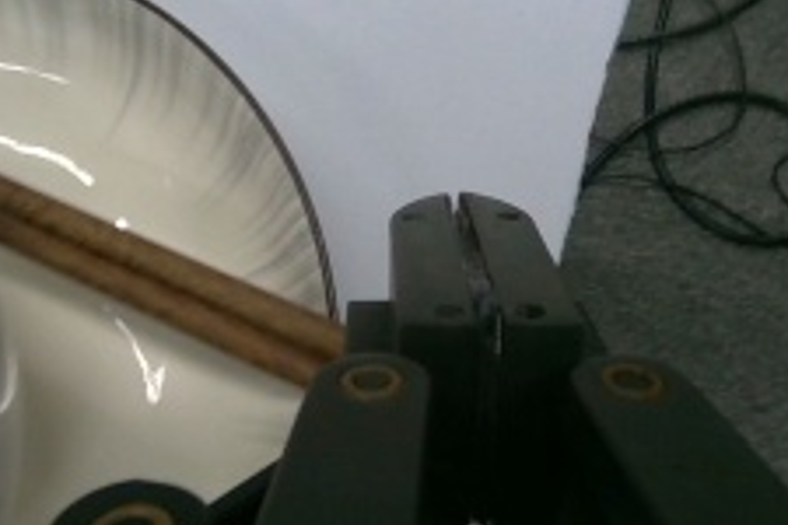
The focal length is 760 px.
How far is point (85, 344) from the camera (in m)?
0.160
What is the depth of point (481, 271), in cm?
9.1
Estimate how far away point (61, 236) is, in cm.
15.6
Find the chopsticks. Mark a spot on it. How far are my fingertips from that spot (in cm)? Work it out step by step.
Where the fingertips would meet: at (451, 260), depth ≈ 11.2 cm
Chopsticks: at (54, 236), depth ≈ 15.6 cm
Forward = object depth − fingertip depth = 15.6 − 11.2 = 4.4 cm
Right of the fingertips ≈ -7.8 cm
Down from the fingertips ≈ -0.2 cm
Total distance = √(forward² + right² + down²) = √(4.4² + (-7.8)² + (-0.2)²) = 9.0 cm
